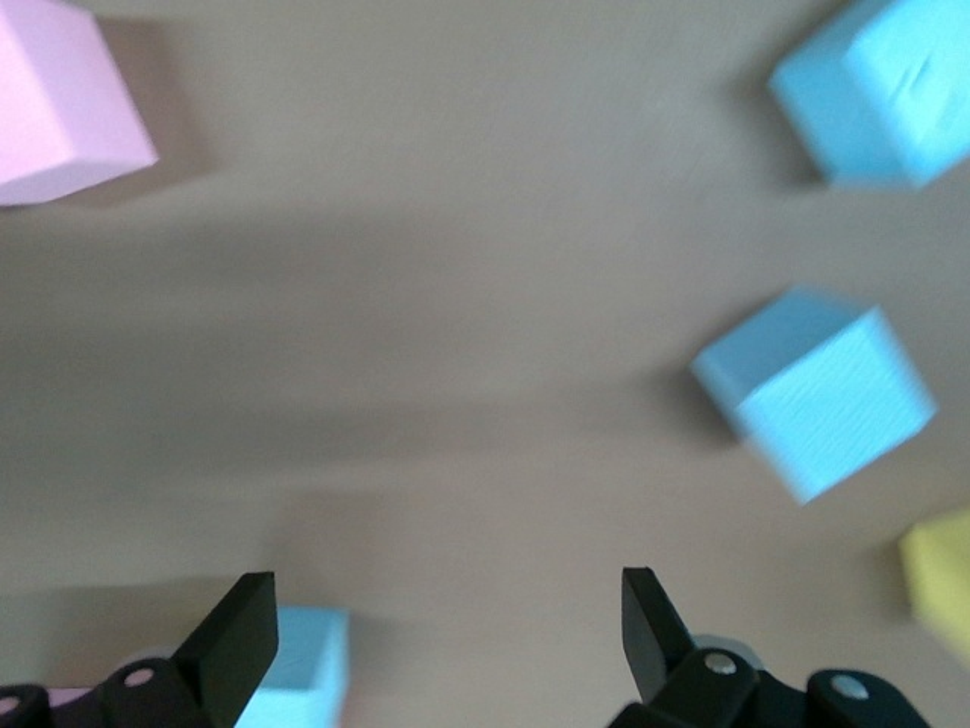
### Please state whether the pink block at [71, 132] is down or up from the light blue block at [300, 690] in the image frame.
1. down 2. up
2

### The pink block at [71, 132] is where the light blue block at [300, 690] has to end up. Which way does it move, left or right?
1. right 2. left
2

